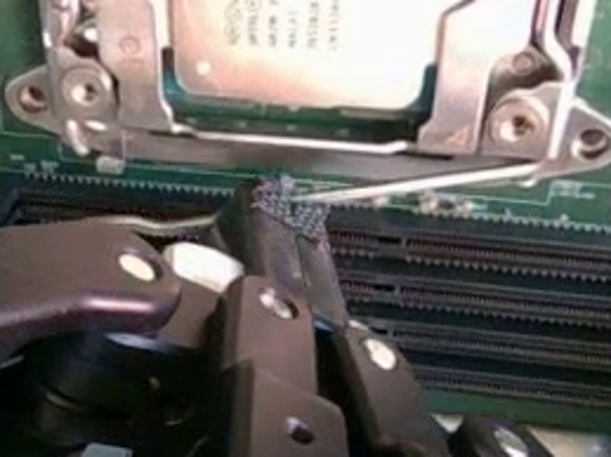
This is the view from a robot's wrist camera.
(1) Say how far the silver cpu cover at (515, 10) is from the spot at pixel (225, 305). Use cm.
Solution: 6.1 centimetres
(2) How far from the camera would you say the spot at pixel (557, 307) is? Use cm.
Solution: Its depth is about 17.2 centimetres.
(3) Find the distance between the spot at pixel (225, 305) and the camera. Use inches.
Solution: Its depth is about 4.6 inches.
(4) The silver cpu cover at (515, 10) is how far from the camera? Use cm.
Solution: The silver cpu cover at (515, 10) sits about 13.9 centimetres away.
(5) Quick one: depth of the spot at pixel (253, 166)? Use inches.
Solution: The spot at pixel (253, 166) sits about 6.5 inches away.
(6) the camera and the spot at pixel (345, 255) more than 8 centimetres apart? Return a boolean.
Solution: true
